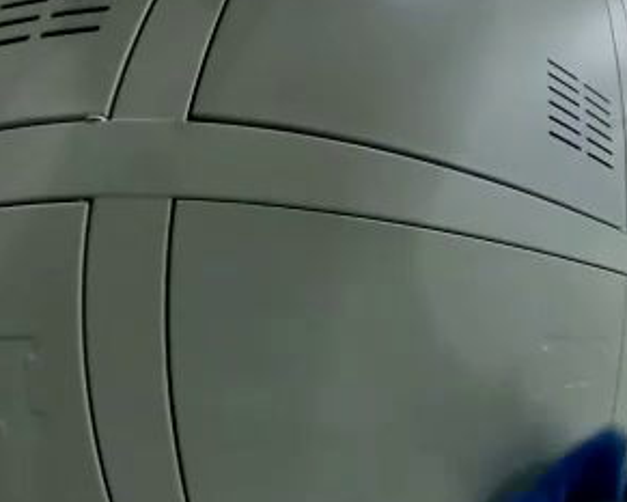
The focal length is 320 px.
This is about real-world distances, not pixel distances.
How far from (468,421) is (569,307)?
0.090 metres

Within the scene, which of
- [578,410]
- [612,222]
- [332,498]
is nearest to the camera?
[332,498]

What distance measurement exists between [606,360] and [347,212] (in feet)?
0.598

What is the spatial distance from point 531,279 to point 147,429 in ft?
0.590

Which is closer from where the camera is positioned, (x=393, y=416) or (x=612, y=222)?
(x=393, y=416)

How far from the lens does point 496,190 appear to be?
0.145m

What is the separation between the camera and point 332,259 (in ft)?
0.420

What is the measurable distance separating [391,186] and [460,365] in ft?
0.273

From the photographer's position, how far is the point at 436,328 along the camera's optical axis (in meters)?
0.128

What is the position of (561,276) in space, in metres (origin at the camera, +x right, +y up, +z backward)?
(0.130, -0.007, -0.143)

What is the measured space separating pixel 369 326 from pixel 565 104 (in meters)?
0.184

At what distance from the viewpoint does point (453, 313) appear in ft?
0.427

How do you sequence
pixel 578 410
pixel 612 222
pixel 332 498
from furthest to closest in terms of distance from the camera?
1. pixel 612 222
2. pixel 578 410
3. pixel 332 498

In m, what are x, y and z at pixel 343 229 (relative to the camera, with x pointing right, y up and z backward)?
(0.011, 0.008, -0.131)

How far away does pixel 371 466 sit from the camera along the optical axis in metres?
0.114

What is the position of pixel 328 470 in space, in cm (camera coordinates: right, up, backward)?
(0.0, -8.5, -11.2)

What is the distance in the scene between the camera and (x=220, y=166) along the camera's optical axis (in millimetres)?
129

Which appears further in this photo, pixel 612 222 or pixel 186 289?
pixel 612 222

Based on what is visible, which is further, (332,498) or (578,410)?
(578,410)

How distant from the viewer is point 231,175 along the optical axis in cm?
12.9

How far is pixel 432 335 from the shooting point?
0.127 meters

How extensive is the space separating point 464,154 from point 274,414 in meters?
0.139

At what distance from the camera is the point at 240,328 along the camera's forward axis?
12.0 centimetres
